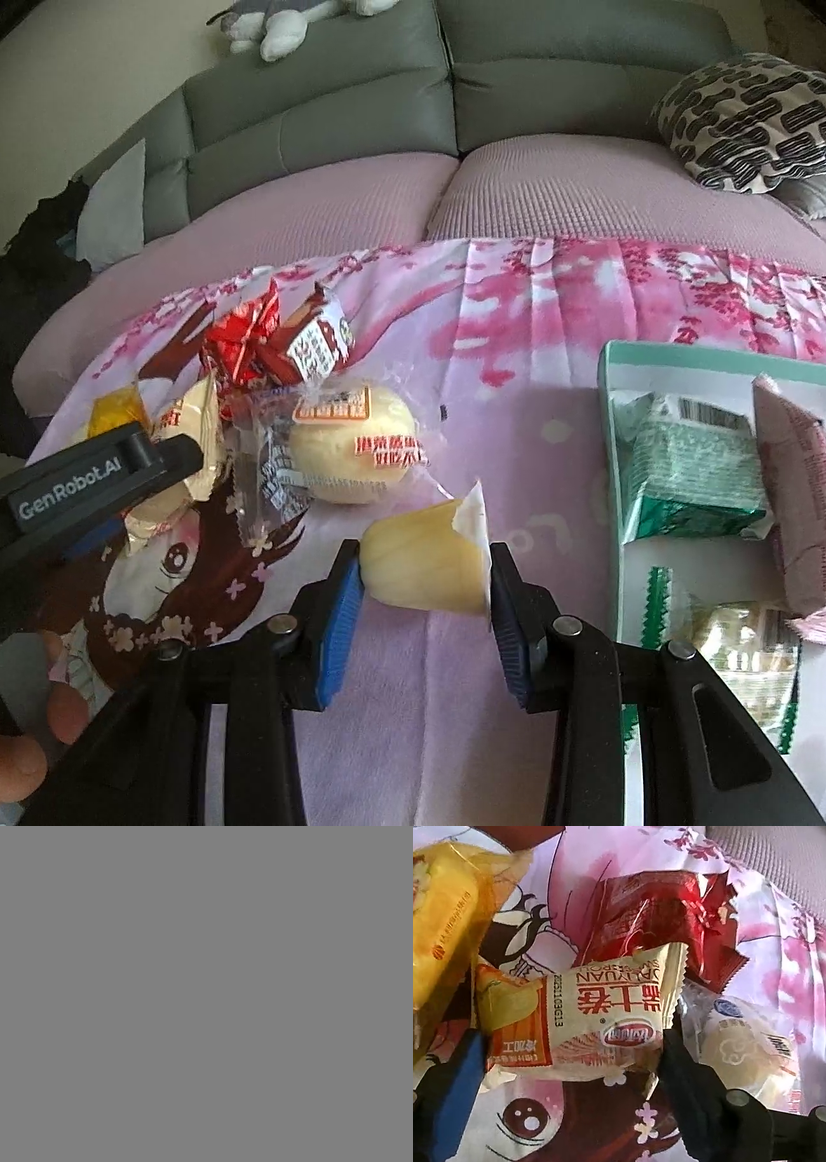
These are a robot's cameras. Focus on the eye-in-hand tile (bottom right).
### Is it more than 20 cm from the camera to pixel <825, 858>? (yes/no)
Yes

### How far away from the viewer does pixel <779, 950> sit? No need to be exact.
I'd estimate 26 cm.

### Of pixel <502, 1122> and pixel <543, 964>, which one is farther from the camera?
Pixel <543, 964> sits farther back.

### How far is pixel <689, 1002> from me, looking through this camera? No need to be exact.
Maybe 15 cm.

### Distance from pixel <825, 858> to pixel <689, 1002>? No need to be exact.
51 cm or so.

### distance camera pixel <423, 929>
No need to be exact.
11 cm or so.

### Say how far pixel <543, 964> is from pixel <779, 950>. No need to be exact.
Around 20 cm.

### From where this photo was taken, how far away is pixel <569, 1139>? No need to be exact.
Roughly 14 cm from the viewpoint.

